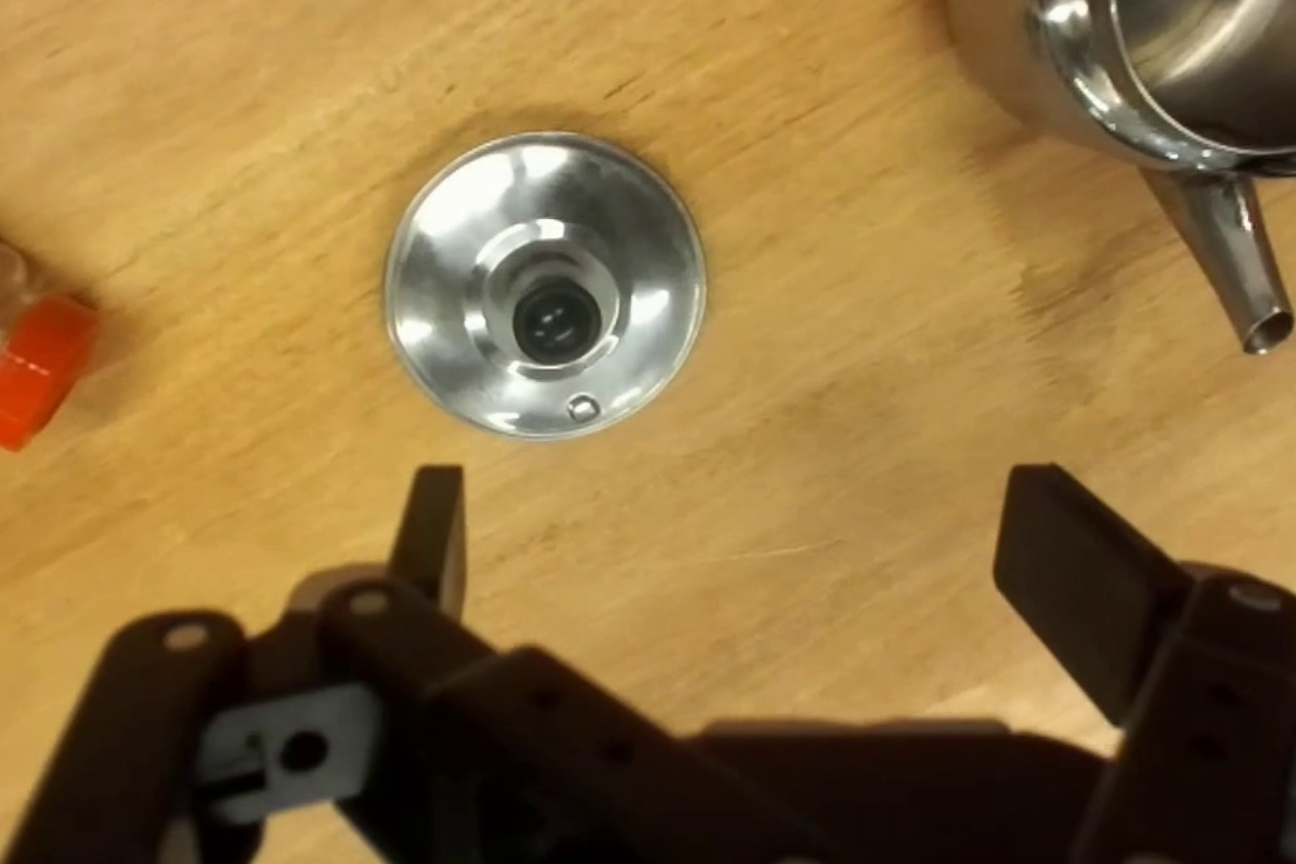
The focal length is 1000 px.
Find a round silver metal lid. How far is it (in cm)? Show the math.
Pixel: (548, 249)
Opposite edges: (398, 230), (693, 341)
Apparent span = sqrt((693 - 398)^2 + (341 - 230)^2) = 315 px
Real span ≈ 9.4 cm
Distance = focal length * real span / apparent span = 1000 * 9.4 / 315 = 29.8 cm
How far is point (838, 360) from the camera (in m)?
0.325
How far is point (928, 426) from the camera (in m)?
0.339
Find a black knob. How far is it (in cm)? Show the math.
Pixel: (553, 311)
Opposite edges: (513, 321), (601, 321)
Apparent span = 601 - 513 = 88 px
Real span ≈ 2.4 cm
Distance = focal length * real span / apparent span = 1000 * 2.4 / 88 = 27.3 cm
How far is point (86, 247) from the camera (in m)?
0.287
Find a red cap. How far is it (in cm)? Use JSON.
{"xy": [43, 355], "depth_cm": 26.1}
